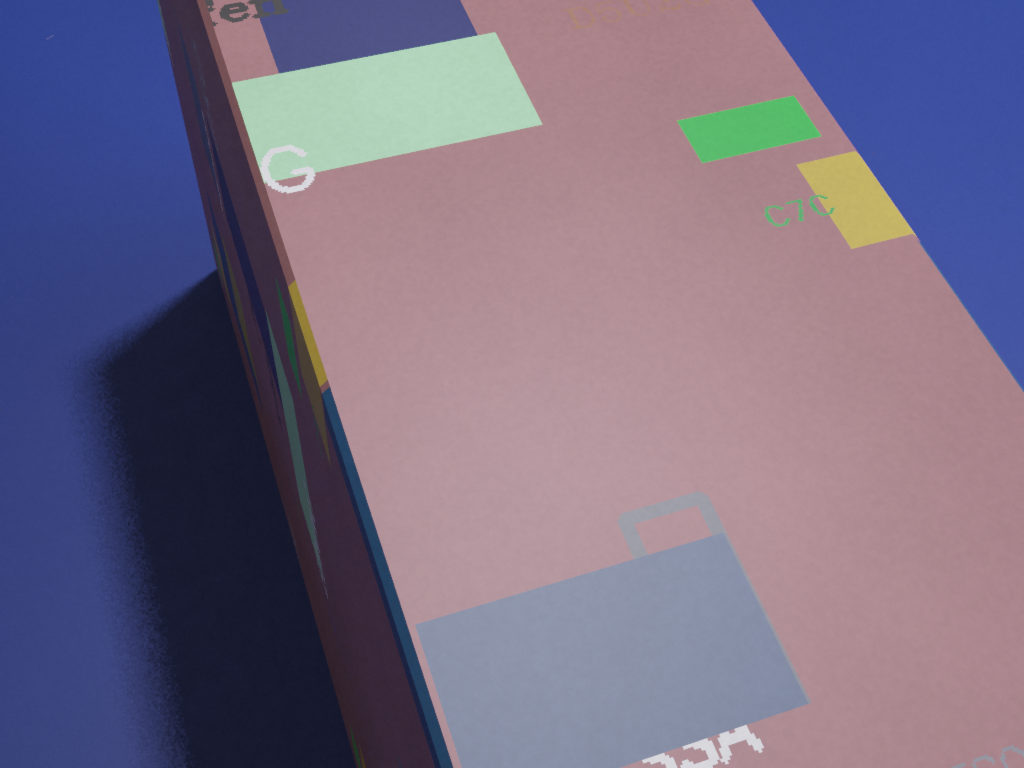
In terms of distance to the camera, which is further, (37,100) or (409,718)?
(37,100)

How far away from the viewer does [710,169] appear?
132 millimetres

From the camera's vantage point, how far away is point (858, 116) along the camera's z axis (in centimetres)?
38.7

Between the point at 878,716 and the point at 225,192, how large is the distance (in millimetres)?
131

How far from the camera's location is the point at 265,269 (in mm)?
147

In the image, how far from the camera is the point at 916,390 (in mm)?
117

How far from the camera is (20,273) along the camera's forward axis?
33.7 cm

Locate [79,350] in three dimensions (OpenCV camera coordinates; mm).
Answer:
(-110, -9, 323)

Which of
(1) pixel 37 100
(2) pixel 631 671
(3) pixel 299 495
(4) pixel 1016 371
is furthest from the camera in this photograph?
(1) pixel 37 100

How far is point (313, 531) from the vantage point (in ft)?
0.629

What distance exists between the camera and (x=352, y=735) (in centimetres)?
24.3

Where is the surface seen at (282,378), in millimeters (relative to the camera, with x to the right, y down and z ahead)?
(-31, -1, 170)

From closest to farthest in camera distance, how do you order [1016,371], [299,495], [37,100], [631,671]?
[631,671] → [299,495] → [1016,371] → [37,100]

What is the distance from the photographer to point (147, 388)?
1.042ft

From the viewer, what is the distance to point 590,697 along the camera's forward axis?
9.8 centimetres

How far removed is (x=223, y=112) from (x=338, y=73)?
0.062ft

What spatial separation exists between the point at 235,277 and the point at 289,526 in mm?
78

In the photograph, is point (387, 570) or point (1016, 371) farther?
point (1016, 371)

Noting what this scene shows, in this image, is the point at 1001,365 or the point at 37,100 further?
the point at 37,100

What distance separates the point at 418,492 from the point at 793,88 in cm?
6.6

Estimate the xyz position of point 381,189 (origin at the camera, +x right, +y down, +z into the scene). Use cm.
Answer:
(-1.3, -2.0, 12.9)

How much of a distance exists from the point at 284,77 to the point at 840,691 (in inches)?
3.36

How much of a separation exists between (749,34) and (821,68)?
0.271m
